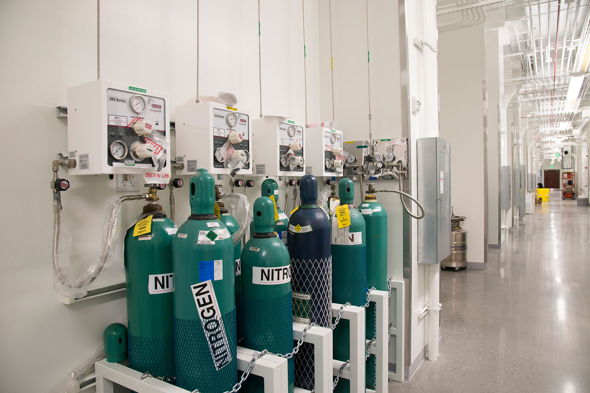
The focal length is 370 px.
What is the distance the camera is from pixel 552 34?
6266 mm

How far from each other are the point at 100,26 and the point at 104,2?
0.35ft

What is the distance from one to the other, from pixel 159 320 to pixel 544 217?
14319mm

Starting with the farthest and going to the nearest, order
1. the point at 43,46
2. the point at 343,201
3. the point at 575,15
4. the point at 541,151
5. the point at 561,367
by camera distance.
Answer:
the point at 541,151 → the point at 575,15 → the point at 561,367 → the point at 343,201 → the point at 43,46

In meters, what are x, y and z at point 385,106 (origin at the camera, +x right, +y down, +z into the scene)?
(0.63, -0.62, 2.53)

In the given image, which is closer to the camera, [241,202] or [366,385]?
[241,202]

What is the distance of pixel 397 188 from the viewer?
2.49m

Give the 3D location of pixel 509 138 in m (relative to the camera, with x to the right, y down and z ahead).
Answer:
(5.30, -1.43, 9.09)

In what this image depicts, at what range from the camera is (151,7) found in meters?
1.60

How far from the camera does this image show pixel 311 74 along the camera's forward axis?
2734mm

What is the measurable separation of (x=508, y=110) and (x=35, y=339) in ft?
33.8

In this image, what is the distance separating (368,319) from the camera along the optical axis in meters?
2.14

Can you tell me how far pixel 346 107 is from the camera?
272cm

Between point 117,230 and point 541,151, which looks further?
point 541,151

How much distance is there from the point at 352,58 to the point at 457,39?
345cm

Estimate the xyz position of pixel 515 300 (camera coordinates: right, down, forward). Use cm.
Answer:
(243, 114, 404)

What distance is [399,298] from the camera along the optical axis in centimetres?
236

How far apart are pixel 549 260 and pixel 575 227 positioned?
4.80 m

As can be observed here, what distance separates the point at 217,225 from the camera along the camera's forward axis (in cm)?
121

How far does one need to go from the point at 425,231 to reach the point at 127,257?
1.98 meters

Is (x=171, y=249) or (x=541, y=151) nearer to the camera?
(x=171, y=249)

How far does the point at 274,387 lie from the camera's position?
3.87ft

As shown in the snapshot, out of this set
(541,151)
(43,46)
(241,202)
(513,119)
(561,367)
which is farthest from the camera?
(541,151)
